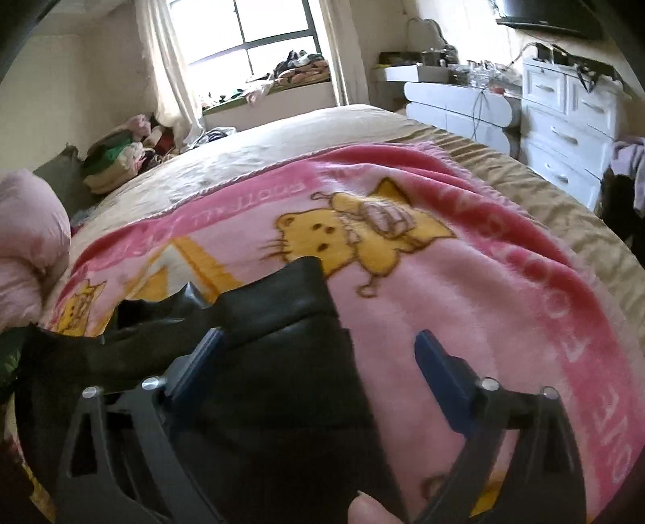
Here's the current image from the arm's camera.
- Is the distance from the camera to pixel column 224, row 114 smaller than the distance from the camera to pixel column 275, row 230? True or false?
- False.
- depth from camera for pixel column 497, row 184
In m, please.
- Approx. 0.329 m.
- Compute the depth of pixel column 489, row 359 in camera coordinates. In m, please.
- Approx. 0.142 m.
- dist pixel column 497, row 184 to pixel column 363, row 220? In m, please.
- Approx. 0.263 m.
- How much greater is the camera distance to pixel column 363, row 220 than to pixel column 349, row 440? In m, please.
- Approx. 0.199 m.
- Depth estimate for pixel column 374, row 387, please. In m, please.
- Approx. 0.158 m.
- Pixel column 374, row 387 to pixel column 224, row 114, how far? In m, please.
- Approx. 2.746 m.
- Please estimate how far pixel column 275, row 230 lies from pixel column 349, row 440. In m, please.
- Approx. 0.277 m.
